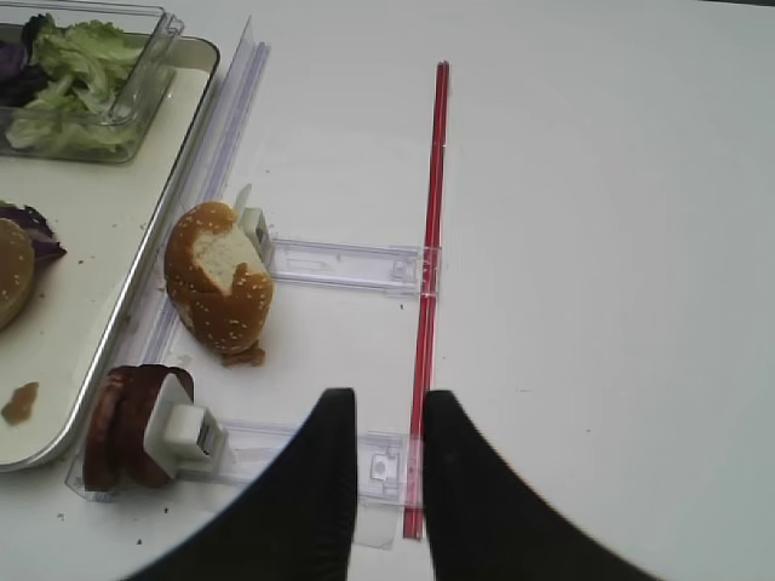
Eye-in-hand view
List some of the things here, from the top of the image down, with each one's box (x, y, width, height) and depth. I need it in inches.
1. clear plastic container: [0, 0, 183, 162]; 16.8 in
2. green lettuce: [6, 15, 136, 139]; 18.0 in
3. purple lettuce leaf: [22, 15, 25, 42]; 18.3 in
4. white tray: [0, 39, 219, 432]; 16.5 in
5. purple lettuce leaf: [0, 41, 29, 41]; 18.2 in
6. red rod: [403, 62, 46, 478]; 14.5 in
7. purple lettuce leaf: [0, 64, 50, 44]; 17.7 in
8. purple lettuce leaf: [0, 201, 67, 65]; 15.4 in
9. sesame seed bun: [165, 202, 109, 164]; 12.8 in
10. sesame seed bun: [0, 219, 35, 110]; 14.0 in

